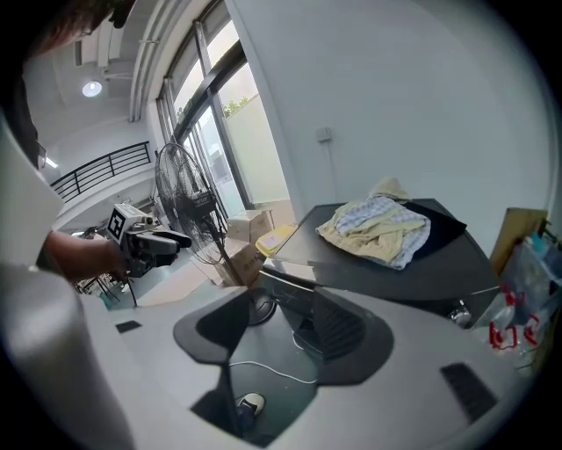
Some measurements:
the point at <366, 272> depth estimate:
24.6 centimeters
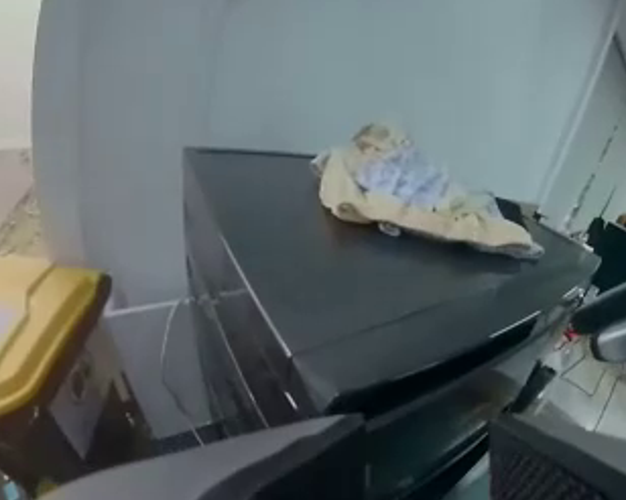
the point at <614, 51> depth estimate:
145.4 centimeters
